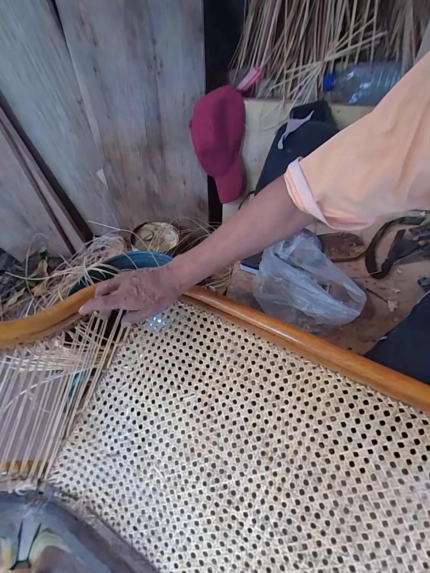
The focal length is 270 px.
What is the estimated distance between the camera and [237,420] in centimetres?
39.6

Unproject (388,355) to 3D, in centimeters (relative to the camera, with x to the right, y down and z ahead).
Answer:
(25.8, 10.3, 39.5)

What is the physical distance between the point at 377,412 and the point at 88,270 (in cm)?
62.0

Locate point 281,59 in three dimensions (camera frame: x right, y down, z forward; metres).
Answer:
(0.163, -0.559, 0.652)

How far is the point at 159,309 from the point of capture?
0.406 metres

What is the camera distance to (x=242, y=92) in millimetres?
677

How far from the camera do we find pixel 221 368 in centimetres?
42.2

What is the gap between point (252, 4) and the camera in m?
0.654

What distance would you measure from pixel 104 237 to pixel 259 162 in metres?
0.814

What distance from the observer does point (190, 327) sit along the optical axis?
45.1 centimetres

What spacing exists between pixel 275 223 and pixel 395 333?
275 millimetres

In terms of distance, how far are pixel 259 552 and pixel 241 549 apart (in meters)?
0.023

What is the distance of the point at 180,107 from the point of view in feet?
2.468

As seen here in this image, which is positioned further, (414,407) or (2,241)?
(2,241)

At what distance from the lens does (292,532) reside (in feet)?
1.129

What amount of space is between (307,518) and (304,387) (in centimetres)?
15.9

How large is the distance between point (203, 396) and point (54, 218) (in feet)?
3.589

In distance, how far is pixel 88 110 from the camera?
32.15 inches

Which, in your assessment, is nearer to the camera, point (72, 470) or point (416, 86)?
point (416, 86)

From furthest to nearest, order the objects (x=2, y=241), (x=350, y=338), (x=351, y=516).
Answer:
(x=2, y=241) > (x=350, y=338) > (x=351, y=516)

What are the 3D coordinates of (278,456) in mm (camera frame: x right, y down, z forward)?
(88, 238, 370)

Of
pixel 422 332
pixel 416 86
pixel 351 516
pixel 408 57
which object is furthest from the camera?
pixel 408 57
